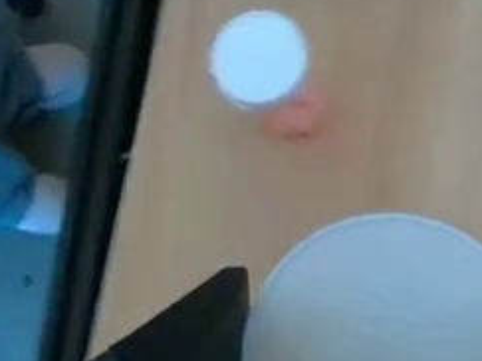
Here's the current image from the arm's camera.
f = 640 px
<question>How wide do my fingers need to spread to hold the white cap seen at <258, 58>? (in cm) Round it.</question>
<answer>That'd be about 3 cm.</answer>
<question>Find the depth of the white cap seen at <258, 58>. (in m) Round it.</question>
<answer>0.17 m or so.</answer>
